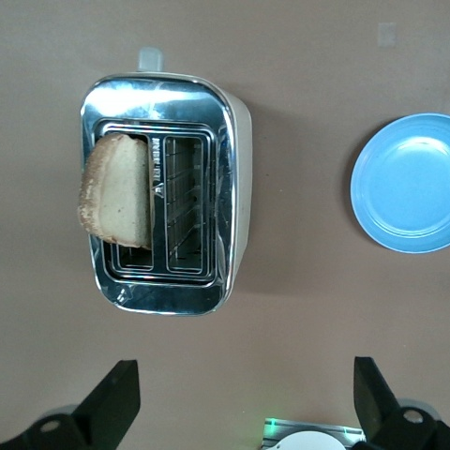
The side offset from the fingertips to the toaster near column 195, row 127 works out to 2.4 in left.
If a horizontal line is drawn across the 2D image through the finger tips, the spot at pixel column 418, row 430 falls below it.
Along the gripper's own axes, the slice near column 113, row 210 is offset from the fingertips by 5.2 in left, 2.5 in up and 6.6 in forward.
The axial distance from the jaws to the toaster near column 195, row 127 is 7.4 in.
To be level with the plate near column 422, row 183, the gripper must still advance 14.4 in.
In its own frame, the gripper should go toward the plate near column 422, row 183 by 8.9 in right and 3.8 in up.
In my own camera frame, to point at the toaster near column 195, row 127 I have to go up.
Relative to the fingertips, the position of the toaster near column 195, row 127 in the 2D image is higher.
